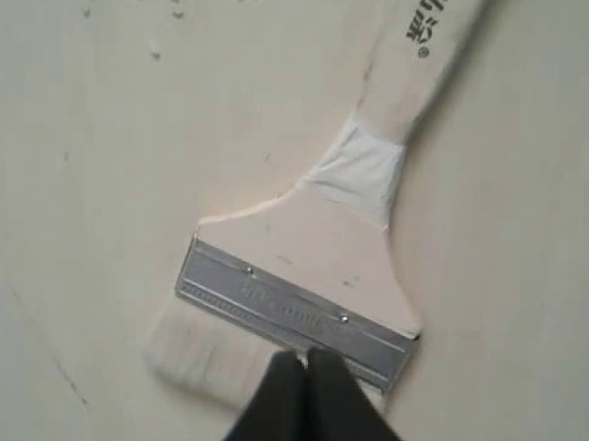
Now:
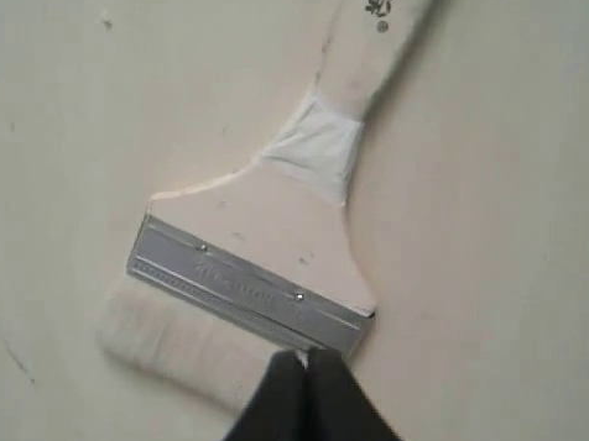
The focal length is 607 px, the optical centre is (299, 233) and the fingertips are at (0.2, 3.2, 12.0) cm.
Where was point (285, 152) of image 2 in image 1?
[328, 176]
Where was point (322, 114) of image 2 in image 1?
[364, 139]
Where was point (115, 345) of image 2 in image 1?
[164, 366]
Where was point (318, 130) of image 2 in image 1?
[360, 155]
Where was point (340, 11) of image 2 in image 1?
[382, 39]
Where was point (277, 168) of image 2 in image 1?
[321, 192]
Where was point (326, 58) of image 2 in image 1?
[367, 85]
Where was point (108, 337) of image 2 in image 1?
[157, 359]
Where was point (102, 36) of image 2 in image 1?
[149, 66]
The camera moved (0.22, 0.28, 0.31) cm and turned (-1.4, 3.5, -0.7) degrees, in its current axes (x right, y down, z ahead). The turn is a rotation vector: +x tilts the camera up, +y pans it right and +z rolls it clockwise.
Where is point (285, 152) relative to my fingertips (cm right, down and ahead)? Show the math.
Same point in image 1: (328, 176)
Lens distortion: small
Corrected for the turn = (328, 176) rotated by (1.4, -3.5, 0.7) degrees = (292, 161)
Disparity in y = 161 − 152 = 9 px, too small to triangulate
Depth by eye ≈ 20.6 cm
Right of the camera = (x − centre x) × depth ÷ focal length = (285 − 299) × 20.6 ÷ 607 = -0.5 cm
Down from the camera = (y − centre y) × depth ÷ focal length = (152 − 233) × 20.6 ÷ 607 = -2.7 cm
Offset = (right, down, depth) − fingertips = (-0.5, -2.7, 20.6) − (0.2, 3.2, 12.0) = (-0.7, -5.9, 8.6) cm
If I closed now, would that point be between the fingertips? no
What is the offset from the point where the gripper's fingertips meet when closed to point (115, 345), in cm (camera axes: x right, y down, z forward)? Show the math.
Same point in image 1: (164, 366)
Lens distortion: small
Corrected for the turn = (164, 366) rotated by (1.4, -3.5, 0.7) degrees = (124, 351)
Disparity in x = 124 − 115 = 9 px, too small to triangulate
Depth by eye ≈ 25.1 cm
Right of the camera = (x − centre x) × depth ÷ focal length = (115 − 299) × 25.1 ÷ 607 = -7.6 cm
Down from the camera = (y − centre y) × depth ÷ focal length = (345 − 233) × 25.1 ÷ 607 = 4.6 cm
Offset = (right, down, depth) − fingertips = (-7.6, 4.6, 25.1) − (0.2, 3.2, 12.0) = (-7.8, 1.4, 13.1) cm
If I closed now, would that point be between the fingertips? no
